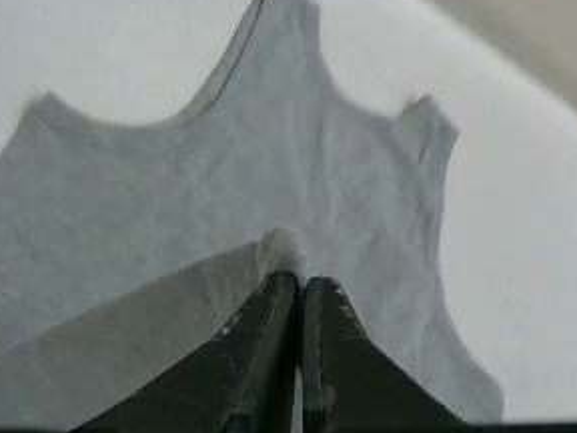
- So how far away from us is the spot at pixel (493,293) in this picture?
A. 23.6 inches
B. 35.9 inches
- A
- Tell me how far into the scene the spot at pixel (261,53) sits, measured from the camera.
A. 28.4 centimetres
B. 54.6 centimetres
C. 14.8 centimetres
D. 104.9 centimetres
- B
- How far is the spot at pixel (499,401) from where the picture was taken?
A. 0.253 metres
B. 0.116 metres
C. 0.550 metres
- C
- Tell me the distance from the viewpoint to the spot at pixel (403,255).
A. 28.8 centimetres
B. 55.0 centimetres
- B
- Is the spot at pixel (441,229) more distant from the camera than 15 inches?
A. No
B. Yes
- B
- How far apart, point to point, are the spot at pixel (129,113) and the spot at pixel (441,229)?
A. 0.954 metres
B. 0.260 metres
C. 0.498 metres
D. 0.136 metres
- B
